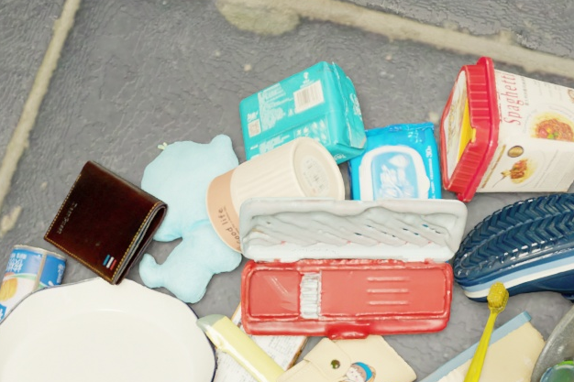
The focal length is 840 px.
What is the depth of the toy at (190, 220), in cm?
84.9
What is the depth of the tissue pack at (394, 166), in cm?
84.1
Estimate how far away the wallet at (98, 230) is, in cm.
84.3
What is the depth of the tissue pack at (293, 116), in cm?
84.3
